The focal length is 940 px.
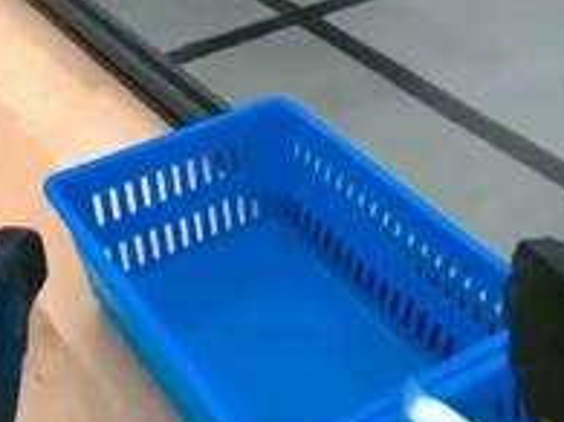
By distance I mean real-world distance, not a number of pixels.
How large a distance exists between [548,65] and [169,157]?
197.7 cm

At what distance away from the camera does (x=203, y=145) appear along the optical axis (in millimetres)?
383

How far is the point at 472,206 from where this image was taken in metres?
1.797

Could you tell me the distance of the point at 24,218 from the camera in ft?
1.382

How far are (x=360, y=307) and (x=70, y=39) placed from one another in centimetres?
27.4

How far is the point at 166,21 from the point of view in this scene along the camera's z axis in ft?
7.792

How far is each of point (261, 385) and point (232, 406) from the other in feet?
0.044

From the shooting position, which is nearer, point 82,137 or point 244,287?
point 244,287

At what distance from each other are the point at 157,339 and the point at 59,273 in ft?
0.380

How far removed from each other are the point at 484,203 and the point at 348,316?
1472 mm

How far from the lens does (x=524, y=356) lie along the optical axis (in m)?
0.105

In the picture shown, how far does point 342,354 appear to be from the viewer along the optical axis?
35.9 cm

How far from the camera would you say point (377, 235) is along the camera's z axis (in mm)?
366

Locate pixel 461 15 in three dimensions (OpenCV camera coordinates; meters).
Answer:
(0.448, -0.499, 2.407)

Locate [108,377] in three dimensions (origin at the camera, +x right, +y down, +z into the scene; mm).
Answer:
(-65, 61, 351)

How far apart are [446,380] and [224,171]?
0.485ft

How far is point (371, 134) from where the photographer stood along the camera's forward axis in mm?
1980

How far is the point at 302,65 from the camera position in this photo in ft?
7.230

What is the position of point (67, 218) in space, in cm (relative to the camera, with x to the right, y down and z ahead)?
(-7.7, 0.2, 33.2)

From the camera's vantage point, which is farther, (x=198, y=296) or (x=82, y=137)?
(x=82, y=137)
